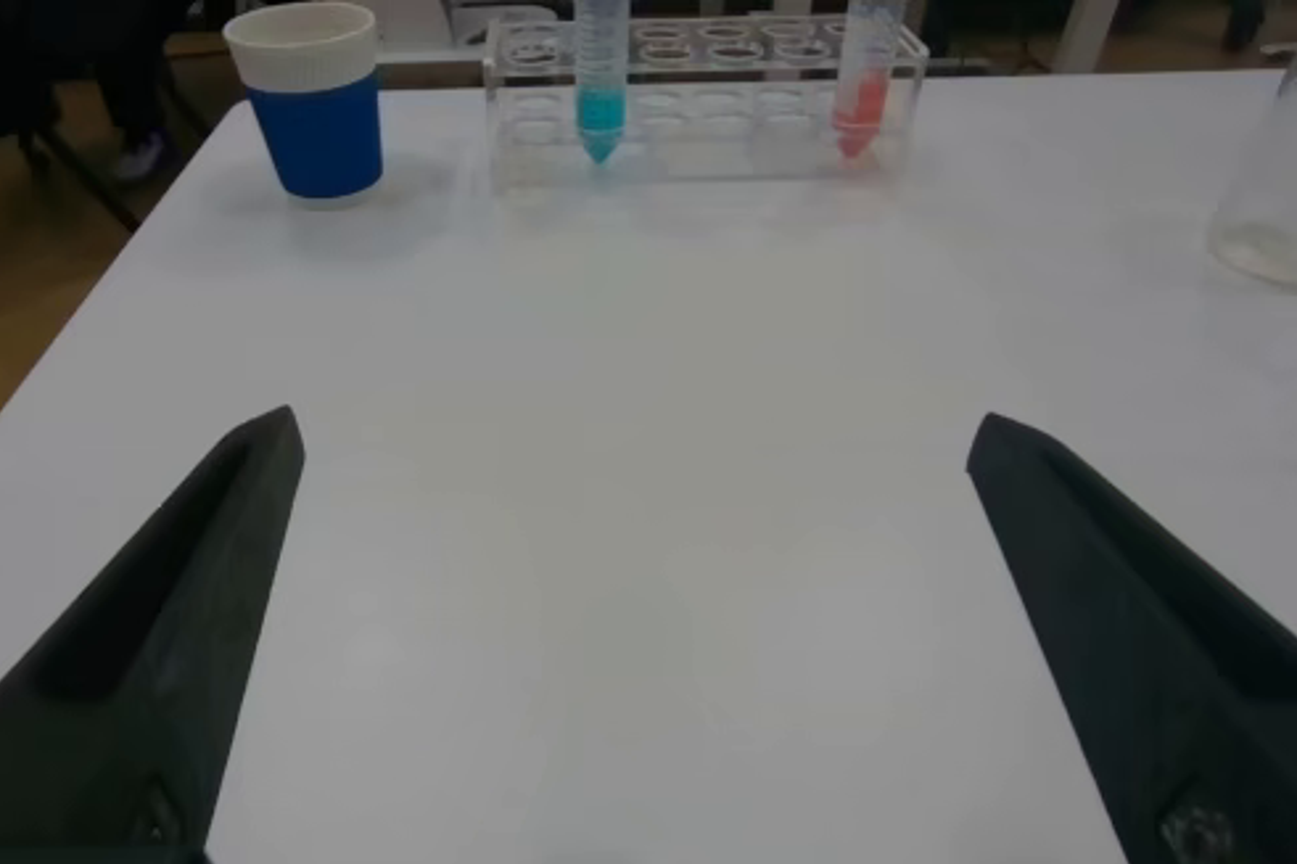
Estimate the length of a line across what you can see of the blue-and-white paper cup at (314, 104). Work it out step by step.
Physical span ≈ 6.3 cm
Opposite edges: (255, 107), (376, 101)
Span in the image = √((376 − 255)² + (107 − 101)²) = 121 px
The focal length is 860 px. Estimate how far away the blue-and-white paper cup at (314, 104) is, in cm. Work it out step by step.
Distance from the camera = focal length × physical span ÷ span in the image = 860 × 6.3 ÷ 121 = 44.8 cm
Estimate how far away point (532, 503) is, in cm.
31.3
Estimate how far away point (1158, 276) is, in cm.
41.9
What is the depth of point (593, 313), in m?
0.40
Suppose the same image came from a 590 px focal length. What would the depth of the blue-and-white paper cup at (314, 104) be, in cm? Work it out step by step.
Distance from the camera = focal length × physical span ÷ span in the image = 590 × 6.3 ÷ 121 = 30.7 cm
